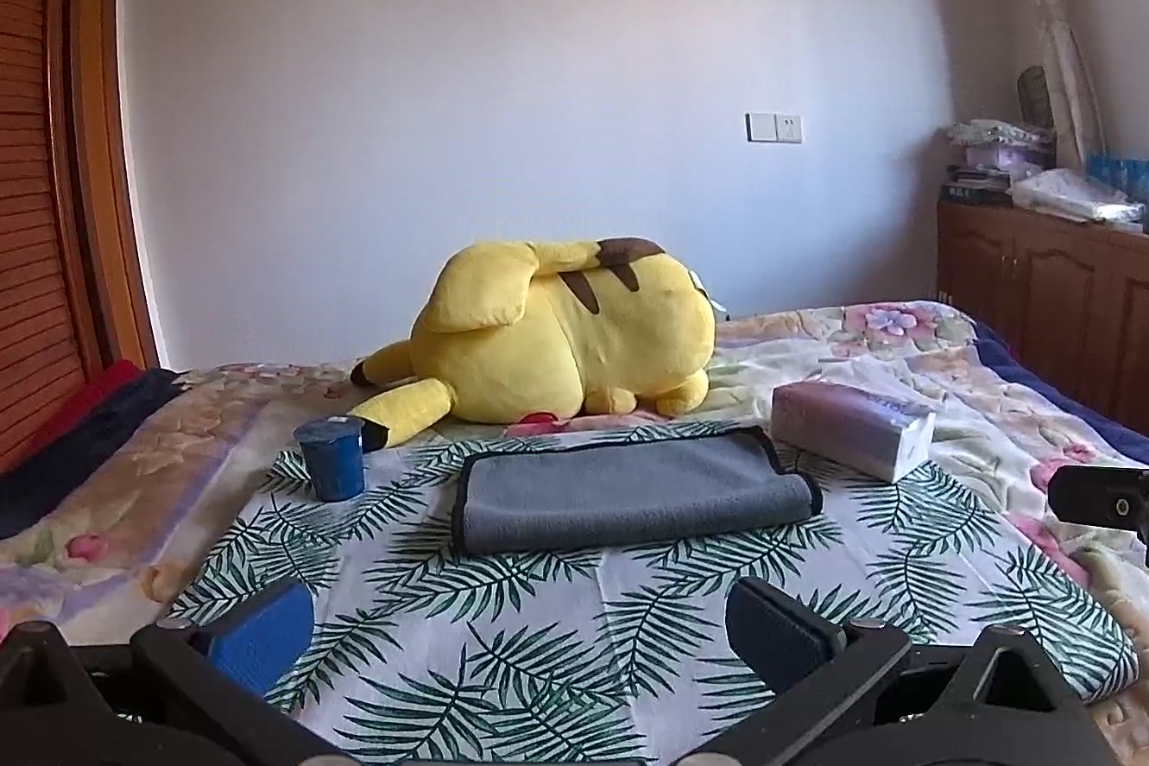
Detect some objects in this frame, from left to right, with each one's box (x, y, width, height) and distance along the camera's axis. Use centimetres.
1. blue cup: [294, 415, 71, 87], 53.2 cm
2. yellow plush toy: [352, 238, 363, 209], 70.4 cm
3. gray towel: [452, 427, 369, 128], 50.6 cm
4. white light switch: [748, 113, 31, 29], 150.5 cm
5. purple tissue pack: [770, 381, 165, 102], 48.9 cm
6. white light switch: [775, 114, 28, 29], 150.0 cm

